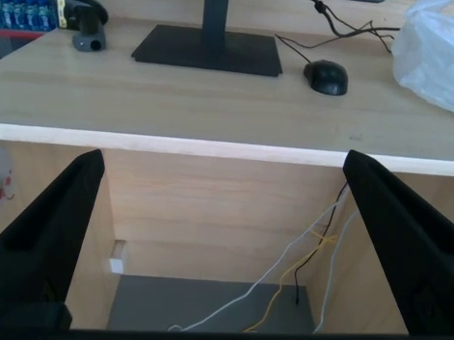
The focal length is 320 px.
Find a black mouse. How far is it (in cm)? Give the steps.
Location: (324, 71)
Edges: (304, 74), (347, 80)
Size in pixels = sqrt((347 - 304)**2 + (80 - 74)**2) = 43 px
Real size ~ 6.1 cm
Distance from the camera = focal length * real size / size in pixels = 320 * 6.1 / 43 = 45.4 cm
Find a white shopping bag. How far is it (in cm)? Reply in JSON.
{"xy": [450, 47], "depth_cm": 43.6}
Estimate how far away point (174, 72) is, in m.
0.463
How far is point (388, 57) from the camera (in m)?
0.616
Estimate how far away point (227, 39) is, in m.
0.581
